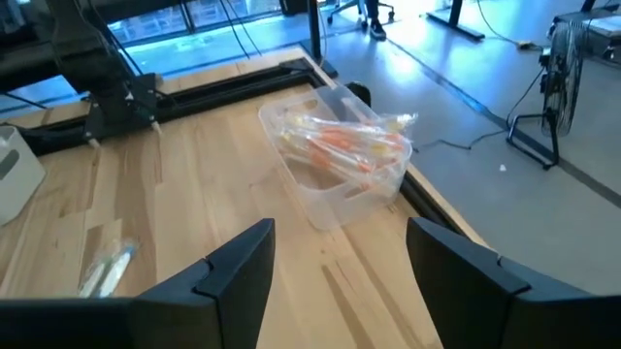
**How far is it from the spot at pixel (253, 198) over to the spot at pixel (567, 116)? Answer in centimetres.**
162.5 centimetres.

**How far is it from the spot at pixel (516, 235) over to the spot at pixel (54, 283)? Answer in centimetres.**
148.8 centimetres.

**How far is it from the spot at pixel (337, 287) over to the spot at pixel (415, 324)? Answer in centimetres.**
8.4 centimetres.

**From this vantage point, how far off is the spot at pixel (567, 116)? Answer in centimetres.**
143.7 centimetres.

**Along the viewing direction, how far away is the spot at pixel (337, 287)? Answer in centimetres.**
33.3 centimetres.

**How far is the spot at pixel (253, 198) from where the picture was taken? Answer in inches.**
17.1 inches.

